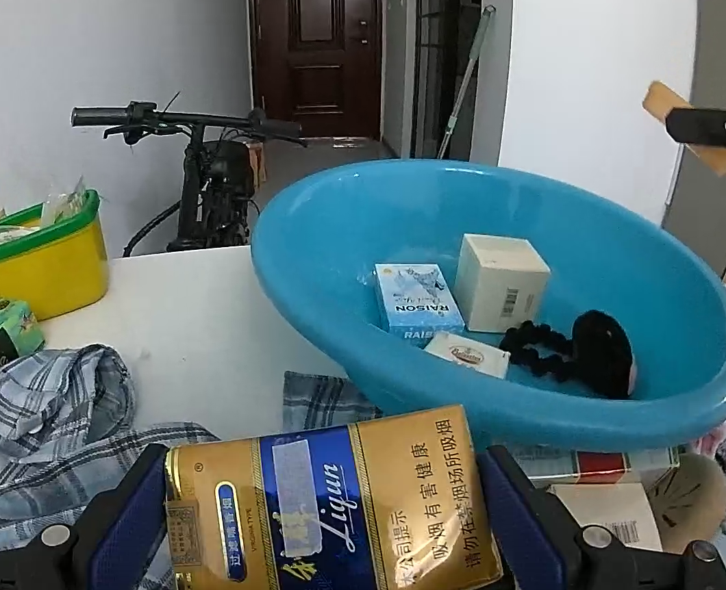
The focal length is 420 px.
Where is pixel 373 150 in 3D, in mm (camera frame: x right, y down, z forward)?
(112, -1318, 3681)

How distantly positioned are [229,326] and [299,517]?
246 mm

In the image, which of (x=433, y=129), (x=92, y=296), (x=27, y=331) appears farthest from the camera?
(x=433, y=129)

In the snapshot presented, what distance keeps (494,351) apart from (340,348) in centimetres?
14.9

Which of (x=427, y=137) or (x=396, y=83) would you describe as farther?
(x=396, y=83)

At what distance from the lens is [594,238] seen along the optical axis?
35.6 cm

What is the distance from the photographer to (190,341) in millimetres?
306

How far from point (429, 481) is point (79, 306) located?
14.43 inches

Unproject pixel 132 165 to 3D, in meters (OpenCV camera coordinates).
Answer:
(-0.733, -0.440, 1.177)

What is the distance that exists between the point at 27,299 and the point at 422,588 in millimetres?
386

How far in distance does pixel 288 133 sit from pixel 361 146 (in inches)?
123.12

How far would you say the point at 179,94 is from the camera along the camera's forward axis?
1591 millimetres

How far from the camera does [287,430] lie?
238 millimetres

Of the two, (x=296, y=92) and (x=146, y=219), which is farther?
(x=296, y=92)

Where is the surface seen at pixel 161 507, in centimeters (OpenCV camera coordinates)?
(-5.1, 5.4, 8.9)

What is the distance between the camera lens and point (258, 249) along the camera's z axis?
220 mm

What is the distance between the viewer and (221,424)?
241 mm

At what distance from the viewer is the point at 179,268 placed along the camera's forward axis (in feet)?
1.31

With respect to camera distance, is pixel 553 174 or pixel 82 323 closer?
pixel 82 323

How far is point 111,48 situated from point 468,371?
1.34 metres

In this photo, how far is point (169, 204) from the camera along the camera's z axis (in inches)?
60.66

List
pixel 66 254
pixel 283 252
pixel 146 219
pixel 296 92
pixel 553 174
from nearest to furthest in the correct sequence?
pixel 283 252 < pixel 66 254 < pixel 146 219 < pixel 553 174 < pixel 296 92

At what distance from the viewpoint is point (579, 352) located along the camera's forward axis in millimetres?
272
